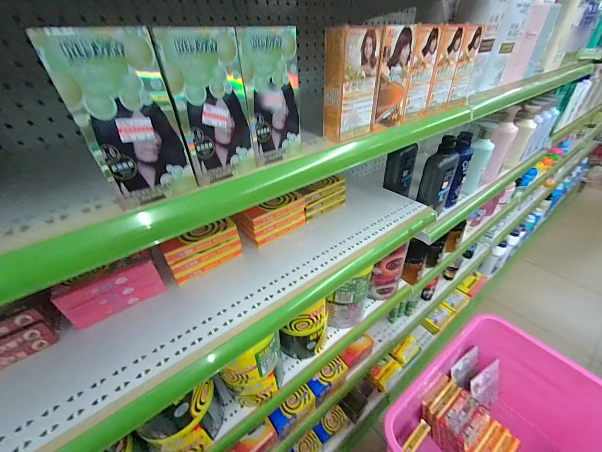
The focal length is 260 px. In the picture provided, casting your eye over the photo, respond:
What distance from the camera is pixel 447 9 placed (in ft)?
1.63

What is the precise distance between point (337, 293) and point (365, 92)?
442mm

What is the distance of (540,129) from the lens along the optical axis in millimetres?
1045

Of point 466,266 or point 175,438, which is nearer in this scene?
point 175,438

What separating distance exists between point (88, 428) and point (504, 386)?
3.674 ft

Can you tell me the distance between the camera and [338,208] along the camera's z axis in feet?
2.15

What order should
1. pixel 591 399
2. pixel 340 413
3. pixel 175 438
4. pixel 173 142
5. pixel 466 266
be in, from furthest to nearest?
pixel 466 266 → pixel 340 413 → pixel 591 399 → pixel 175 438 → pixel 173 142

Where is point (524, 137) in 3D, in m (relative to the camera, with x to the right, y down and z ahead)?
(0.793, -0.314, 0.917)

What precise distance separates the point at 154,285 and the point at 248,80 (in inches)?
14.62

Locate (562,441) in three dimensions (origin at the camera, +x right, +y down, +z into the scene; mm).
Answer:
(741, 610, 732)

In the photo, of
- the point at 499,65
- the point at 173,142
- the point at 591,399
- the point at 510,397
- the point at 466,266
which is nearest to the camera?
the point at 173,142

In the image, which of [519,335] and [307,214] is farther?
[519,335]

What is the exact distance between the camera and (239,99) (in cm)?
24.2

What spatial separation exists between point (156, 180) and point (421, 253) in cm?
78.7

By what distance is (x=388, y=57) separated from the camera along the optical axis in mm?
327

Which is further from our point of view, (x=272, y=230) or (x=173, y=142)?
(x=272, y=230)

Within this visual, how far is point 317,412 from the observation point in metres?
0.81

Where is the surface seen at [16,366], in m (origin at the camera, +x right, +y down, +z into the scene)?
(-0.396, 0.195, 0.360)

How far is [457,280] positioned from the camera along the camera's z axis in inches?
51.45

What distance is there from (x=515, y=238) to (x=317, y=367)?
1901mm

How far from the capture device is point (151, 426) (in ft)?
1.47

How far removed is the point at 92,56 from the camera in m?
0.17

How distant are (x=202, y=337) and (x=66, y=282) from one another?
0.22 meters
